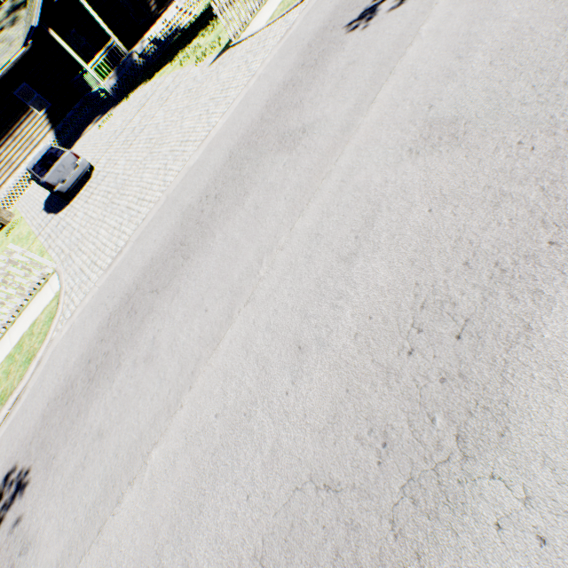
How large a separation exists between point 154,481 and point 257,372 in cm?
183

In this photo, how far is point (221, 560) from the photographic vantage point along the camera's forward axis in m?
2.69

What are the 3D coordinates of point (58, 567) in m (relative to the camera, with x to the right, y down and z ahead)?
(-2.86, 3.59, 3.60)

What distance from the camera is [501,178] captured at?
3.04 m

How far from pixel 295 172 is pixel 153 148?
726cm

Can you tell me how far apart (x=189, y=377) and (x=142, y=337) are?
1.56m

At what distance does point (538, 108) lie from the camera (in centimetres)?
321

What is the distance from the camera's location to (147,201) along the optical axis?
766cm

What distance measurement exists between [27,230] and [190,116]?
438 inches

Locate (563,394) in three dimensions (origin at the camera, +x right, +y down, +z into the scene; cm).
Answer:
(203, 80, 207)

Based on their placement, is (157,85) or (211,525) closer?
(211,525)

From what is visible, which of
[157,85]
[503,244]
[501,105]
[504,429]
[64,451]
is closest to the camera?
[504,429]

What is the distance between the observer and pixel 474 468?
2121 millimetres

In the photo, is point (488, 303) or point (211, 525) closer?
point (488, 303)

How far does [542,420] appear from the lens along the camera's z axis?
2.06 metres

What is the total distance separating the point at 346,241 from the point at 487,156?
71.7 inches

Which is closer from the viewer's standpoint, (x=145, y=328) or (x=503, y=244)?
(x=503, y=244)

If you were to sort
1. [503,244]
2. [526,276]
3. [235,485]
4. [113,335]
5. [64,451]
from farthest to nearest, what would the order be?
[113,335] > [64,451] > [235,485] > [503,244] > [526,276]

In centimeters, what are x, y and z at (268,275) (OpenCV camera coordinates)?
(-23, -12, 412)

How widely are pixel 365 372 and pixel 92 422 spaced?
447 cm

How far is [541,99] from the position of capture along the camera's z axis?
3238mm

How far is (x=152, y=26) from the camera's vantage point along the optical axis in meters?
19.5

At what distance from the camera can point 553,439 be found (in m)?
1.99
